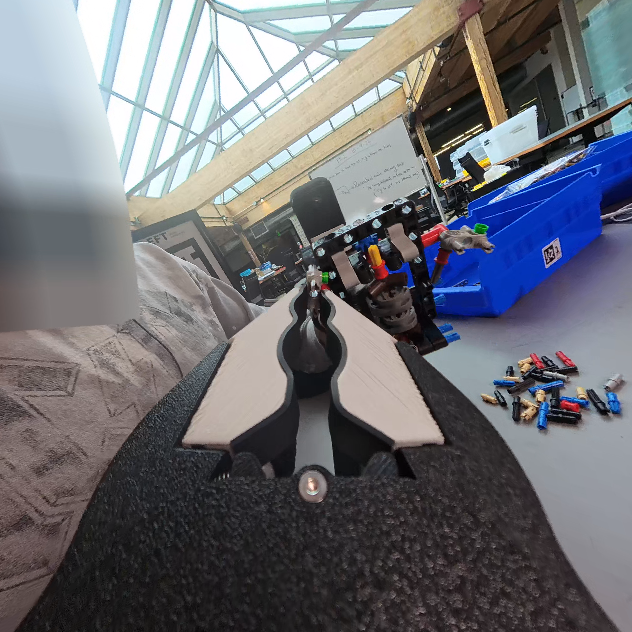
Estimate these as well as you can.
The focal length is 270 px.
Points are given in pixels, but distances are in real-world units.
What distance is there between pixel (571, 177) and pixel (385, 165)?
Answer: Approximately 217.9 cm
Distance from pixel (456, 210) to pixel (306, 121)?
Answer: Approximately 322.6 cm
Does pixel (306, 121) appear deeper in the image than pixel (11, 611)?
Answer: Yep
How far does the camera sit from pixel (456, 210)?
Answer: Approximately 492.4 cm
